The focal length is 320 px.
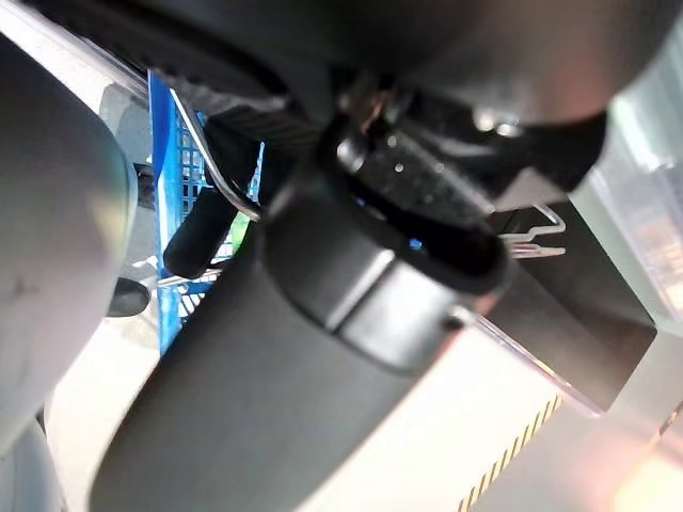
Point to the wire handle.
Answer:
[219, 176]

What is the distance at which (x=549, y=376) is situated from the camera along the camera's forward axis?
2.840ft

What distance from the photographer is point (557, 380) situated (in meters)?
0.882
